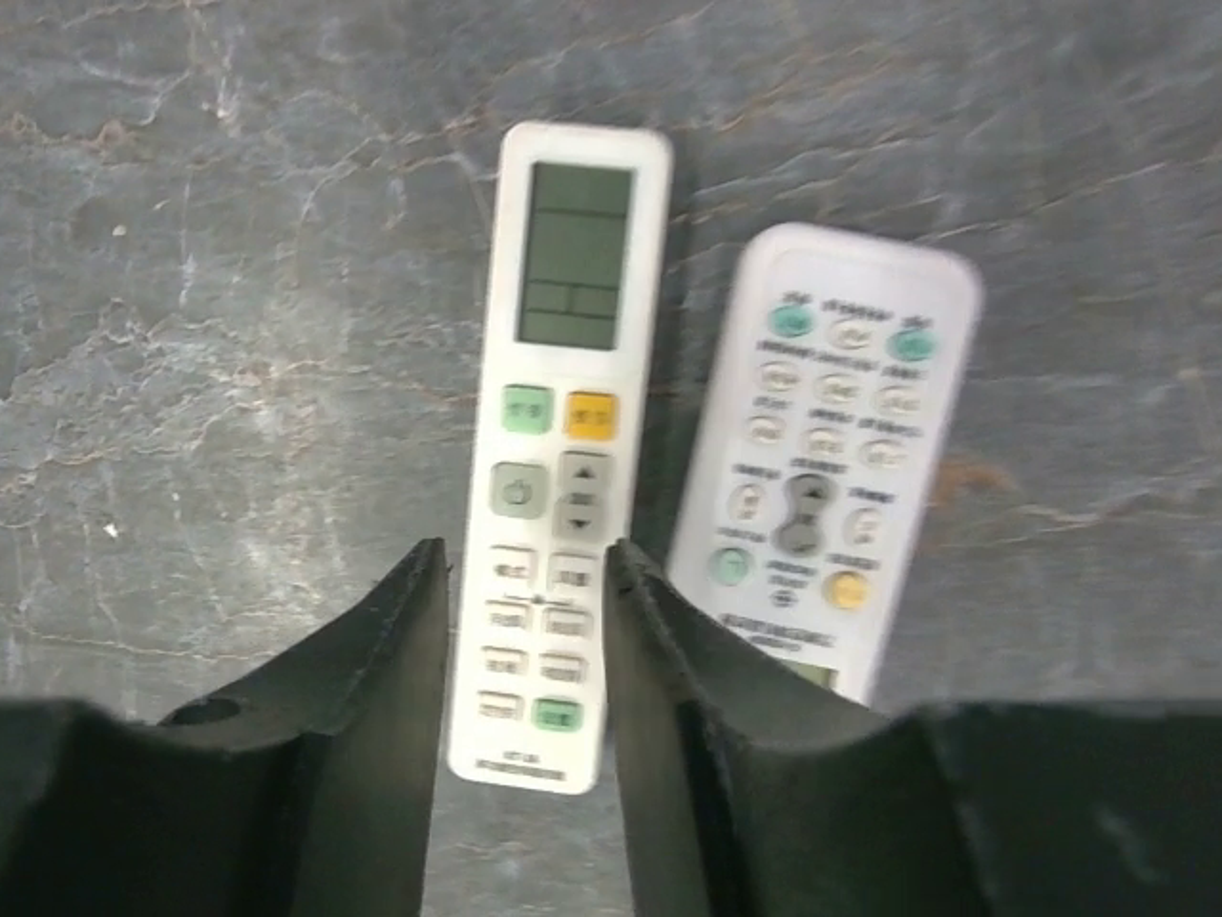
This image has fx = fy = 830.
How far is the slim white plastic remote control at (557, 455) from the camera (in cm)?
18.5
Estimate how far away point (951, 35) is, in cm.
17.8
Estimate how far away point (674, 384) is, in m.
0.20
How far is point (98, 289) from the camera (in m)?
0.20
